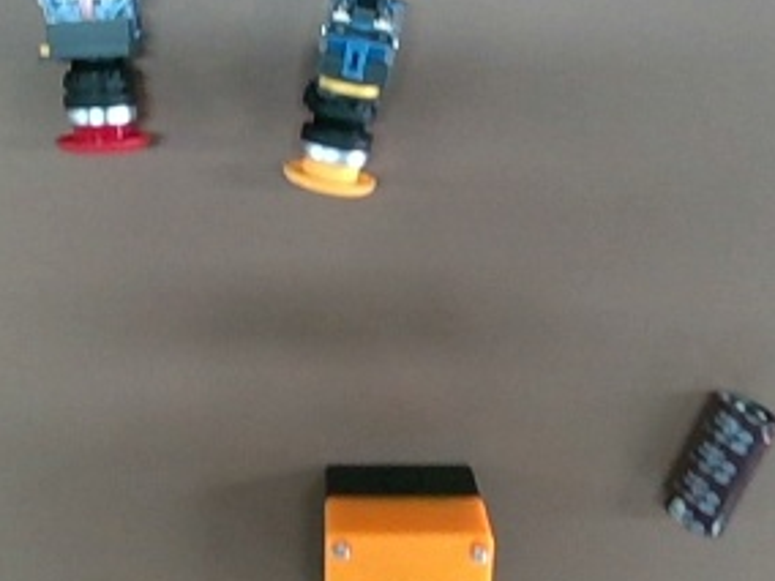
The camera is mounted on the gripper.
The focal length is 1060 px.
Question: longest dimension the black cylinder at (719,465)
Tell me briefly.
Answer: 2.6 inches.

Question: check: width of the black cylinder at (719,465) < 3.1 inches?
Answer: yes

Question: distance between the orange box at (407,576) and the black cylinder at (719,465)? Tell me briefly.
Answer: Around 6.0 inches, point to point.

